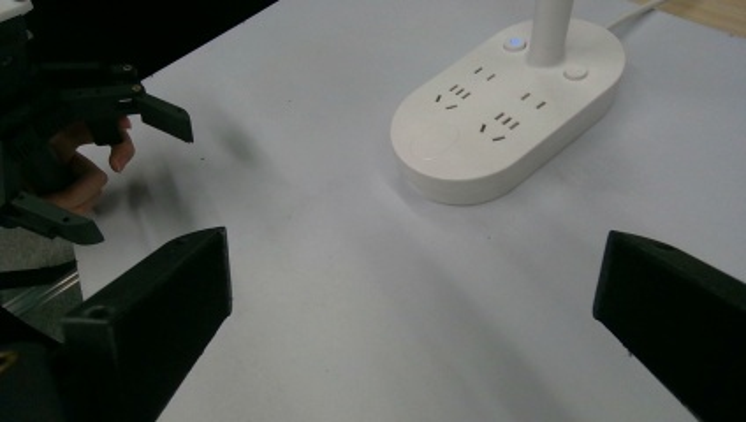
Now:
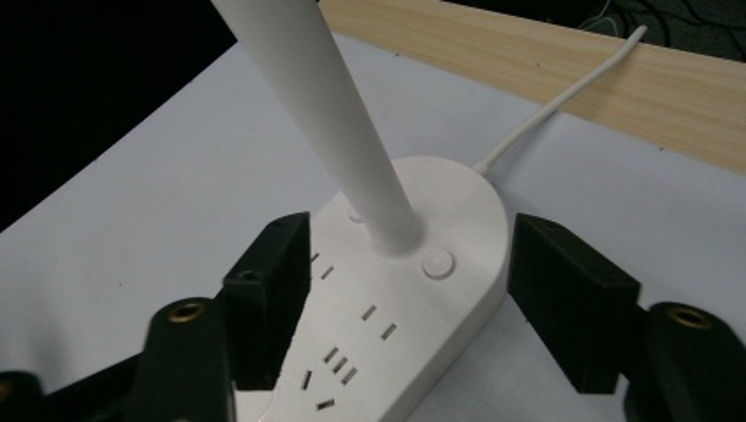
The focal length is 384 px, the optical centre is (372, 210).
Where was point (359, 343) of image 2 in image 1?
[520, 111]
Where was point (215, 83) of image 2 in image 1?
out of view
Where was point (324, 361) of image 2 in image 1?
[495, 119]
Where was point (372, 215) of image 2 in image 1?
[549, 22]
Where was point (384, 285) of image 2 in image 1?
[535, 83]
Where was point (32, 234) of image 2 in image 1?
[193, 68]
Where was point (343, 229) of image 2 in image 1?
[500, 55]
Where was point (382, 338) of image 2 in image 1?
[536, 108]
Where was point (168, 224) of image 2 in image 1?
[324, 64]
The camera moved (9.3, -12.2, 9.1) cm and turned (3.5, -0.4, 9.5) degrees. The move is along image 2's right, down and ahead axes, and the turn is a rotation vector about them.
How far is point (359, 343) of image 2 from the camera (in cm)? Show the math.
In image 1: (520, 111)
Lens distortion: small
With the camera's turn undone = (520, 111) rotated by (-3.5, 0.4, -9.5) degrees = (505, 112)
Shift in y = 112 − 343 = -231 px
Pixels from centre = 112 − 210 = -98 px
Depth = (focal length × move down − pixels from centre × move ahead) / shift = (384 × (-12.2) − (-98) × 9.1) / (-231) = (-4684.8 − (-891.8)) / (-231) = -3793 / (-231) = 16.4 cm
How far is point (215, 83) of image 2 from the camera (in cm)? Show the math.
In image 1: out of view, so can't triangulate
Estimated depth ≈ 39.0 cm
